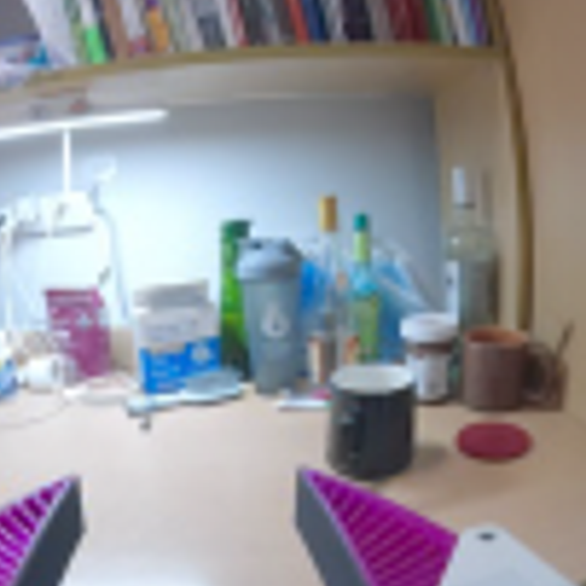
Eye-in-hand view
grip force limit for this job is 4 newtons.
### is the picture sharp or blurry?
pretty blurry

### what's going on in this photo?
a gripper with purple ribbed fingers is over a light wooden desk with mugs, bottles and a shaker on it, and there's a shelf of books above.

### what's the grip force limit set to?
4 newtons

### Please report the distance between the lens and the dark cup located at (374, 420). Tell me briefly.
Close to 18.8 in.

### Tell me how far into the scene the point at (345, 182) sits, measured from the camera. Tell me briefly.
Looks like 38.7 in.

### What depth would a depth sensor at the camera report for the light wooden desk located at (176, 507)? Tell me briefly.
The depth is 17.6 in.

